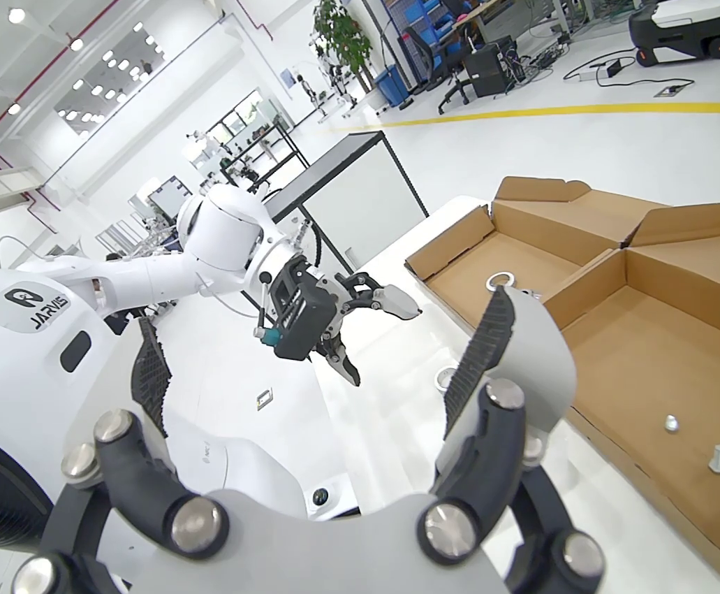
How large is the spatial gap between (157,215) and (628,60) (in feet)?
19.628

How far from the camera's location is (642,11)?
6.832 feet

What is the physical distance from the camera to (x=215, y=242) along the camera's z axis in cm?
36.5

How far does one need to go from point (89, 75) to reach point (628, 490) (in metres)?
7.405

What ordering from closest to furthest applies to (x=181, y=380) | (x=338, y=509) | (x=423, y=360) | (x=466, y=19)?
(x=423, y=360) → (x=338, y=509) → (x=181, y=380) → (x=466, y=19)

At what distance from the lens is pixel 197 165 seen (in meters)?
5.395

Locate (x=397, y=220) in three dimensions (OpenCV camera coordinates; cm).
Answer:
(11.9, -26.9, 121.6)

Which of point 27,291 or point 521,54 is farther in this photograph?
point 521,54

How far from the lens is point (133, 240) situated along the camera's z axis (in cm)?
536.6

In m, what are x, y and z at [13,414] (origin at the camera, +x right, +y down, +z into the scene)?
(-0.315, 0.107, 0.265)

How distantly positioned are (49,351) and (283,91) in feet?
20.363

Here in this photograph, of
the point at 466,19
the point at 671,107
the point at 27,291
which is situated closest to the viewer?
the point at 27,291

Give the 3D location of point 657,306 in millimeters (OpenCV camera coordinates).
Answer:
(398, 13, 466)

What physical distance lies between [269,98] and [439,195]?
425.7cm

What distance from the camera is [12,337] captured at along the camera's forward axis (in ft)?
0.946

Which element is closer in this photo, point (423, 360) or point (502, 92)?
point (423, 360)

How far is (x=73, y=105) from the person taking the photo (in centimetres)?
489.2

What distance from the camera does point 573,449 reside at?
397mm

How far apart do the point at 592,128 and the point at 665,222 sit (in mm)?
2175

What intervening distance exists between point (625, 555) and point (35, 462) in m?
0.561

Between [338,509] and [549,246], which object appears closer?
[549,246]

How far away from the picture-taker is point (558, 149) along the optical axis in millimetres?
2222

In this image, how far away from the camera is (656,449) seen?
35.4cm
